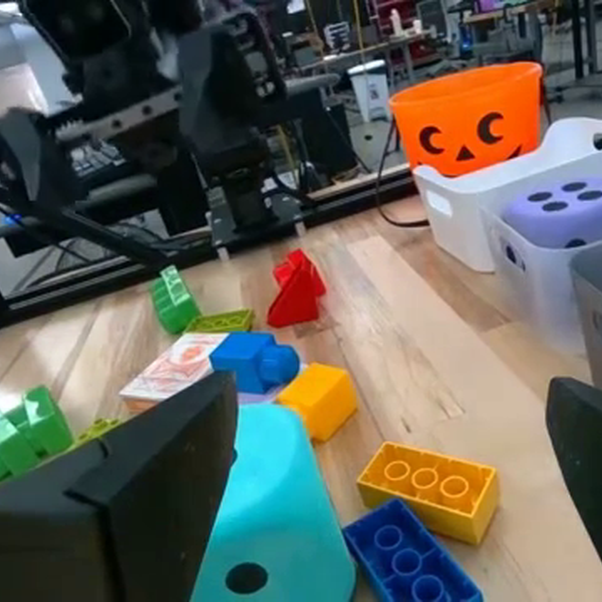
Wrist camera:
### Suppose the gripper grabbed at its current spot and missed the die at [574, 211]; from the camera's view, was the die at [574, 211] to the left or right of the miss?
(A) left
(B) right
(B)

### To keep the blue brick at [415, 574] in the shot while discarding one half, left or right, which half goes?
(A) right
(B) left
(B)

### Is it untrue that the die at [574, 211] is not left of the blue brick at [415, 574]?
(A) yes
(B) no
(B)

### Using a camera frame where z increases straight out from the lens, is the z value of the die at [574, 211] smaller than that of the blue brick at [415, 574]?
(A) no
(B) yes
(A)

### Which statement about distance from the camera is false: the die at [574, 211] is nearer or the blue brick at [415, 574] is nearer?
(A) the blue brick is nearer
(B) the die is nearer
(B)

